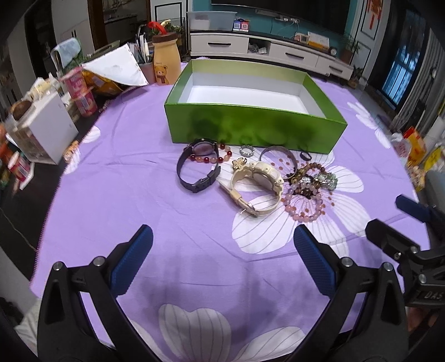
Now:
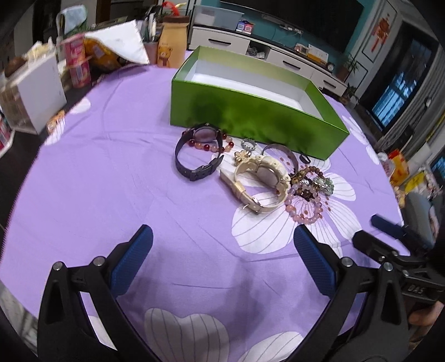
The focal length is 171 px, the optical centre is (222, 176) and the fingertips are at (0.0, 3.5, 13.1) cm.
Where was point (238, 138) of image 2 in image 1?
[236, 146]
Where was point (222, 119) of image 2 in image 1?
[221, 129]
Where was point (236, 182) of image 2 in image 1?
[232, 190]
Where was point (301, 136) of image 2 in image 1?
[301, 134]
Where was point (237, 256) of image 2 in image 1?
[238, 256]
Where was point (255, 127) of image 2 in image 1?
[253, 133]
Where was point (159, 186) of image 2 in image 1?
[166, 200]
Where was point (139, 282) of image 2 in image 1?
[153, 282]
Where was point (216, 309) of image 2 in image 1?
[219, 304]
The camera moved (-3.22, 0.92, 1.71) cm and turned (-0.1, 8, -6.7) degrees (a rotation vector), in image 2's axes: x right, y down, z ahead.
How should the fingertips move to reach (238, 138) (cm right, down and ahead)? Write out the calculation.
In image 1: (236, 146)
Lens distortion: small
With the camera's turn undone = (236, 146) rotated by (0.1, -8, 6.7) degrees = (216, 146)
Parallax in x = 216 - 238 = -22 px
Pixels from centre = 216 - 222 = -6 px
Depth = (focal length × move right - pixels from centre × move ahead) / parallax = (171 × (-3.22) - (-6) × 1.71) / (-22) = (-550.62 - (-10.26)) / (-22) = -540.36 / (-22) = 24.6 cm
Right of the camera ≈ 2.4 cm
Down from the camera ≈ -5.6 cm
Offset = (right, down, depth) - fingertips = (2.4, -5.6, 24.6) - (0.0, 3.5, 13.1) = (2.4, -9.1, 11.5) cm
Would the fingertips close on that exact spot? no
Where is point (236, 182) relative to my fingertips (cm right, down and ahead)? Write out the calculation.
In image 1: (232, 190)
Lens distortion: small
With the camera's turn undone = (232, 190) rotated by (0.1, -8, 6.7) degrees = (206, 189)
Parallax in x = 206 - 236 = -30 px
Pixels from centre = 206 - 222 = -16 px
Depth = (focal length × move right - pixels from centre × move ahead) / parallax = (171 × (-3.22) - (-16) × 1.71) / (-30) = (-550.62 - (-27.36)) / (-30) = -523.26 / (-30) = 17.4 cm
Right of the camera = (x - centre x) × depth / focal length = (236 - 222) × 17.4 / 171 = 1.4 cm
Down from the camera = (y - centre y) × depth / focal length = (182 - 176) × 17.4 / 171 = 0.6 cm
Offset = (right, down, depth) - fingertips = (1.4, 0.6, 17.4) - (0.0, 3.5, 13.1) = (1.4, -2.9, 4.3) cm
Would the fingertips close on that exact spot? no
